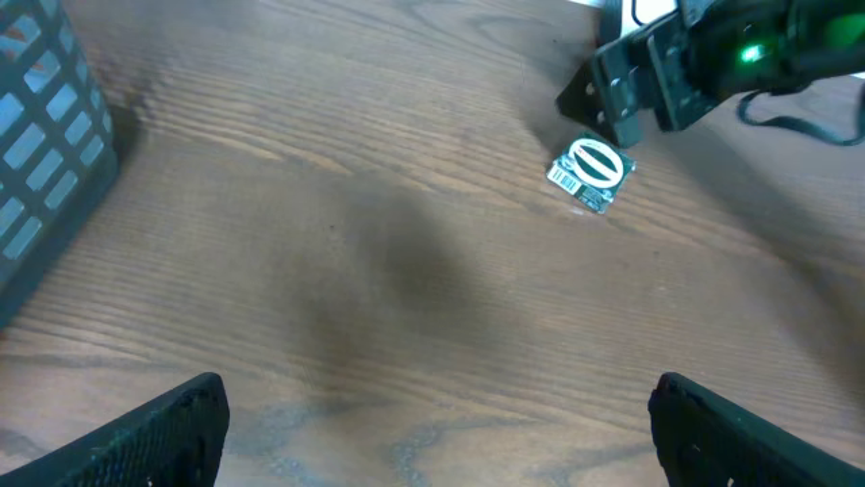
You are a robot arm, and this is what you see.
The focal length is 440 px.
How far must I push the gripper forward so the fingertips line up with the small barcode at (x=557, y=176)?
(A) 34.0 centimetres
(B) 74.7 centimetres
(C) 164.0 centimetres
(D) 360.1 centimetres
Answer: A
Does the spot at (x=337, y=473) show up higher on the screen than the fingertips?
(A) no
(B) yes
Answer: A
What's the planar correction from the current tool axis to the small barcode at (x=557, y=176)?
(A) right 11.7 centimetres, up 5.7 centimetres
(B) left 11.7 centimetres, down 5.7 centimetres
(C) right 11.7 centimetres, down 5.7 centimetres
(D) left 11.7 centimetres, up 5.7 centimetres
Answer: C
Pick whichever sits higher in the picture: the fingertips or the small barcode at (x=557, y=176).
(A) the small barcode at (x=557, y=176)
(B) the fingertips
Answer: A
